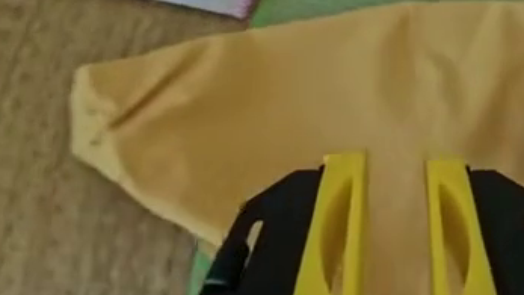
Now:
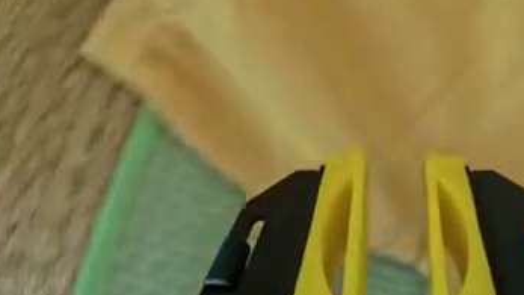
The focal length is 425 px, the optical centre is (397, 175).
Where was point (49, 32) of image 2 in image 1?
[116, 191]
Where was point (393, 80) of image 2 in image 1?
[401, 162]
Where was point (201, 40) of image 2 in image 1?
[234, 170]
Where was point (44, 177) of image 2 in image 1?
out of view
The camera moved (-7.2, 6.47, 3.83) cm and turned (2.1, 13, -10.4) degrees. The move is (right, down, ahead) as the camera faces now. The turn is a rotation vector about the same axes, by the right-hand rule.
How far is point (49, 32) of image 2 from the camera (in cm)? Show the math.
Same point in image 1: (116, 191)
Lens distortion: too large to triangulate
Depth ≈ 20.9 cm
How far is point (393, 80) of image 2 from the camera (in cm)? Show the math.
Same point in image 1: (401, 162)
Lens distortion: small
Corrected for the turn = (401, 162) rotated by (-2.1, -13, 10.4) degrees = (305, 169)
Parallax in y = 169 − 80 = 89 px
Pixels from centre = 169 − 175 = -6 px
Depth = (focal length × move down − pixels from centre × move ahead) / parallax = (425 × 6.47 − (-6) × 3.83) / 89 = (2749.75 − (-22.98)) / 89 = 2772.73 / 89 = 31.2 cm
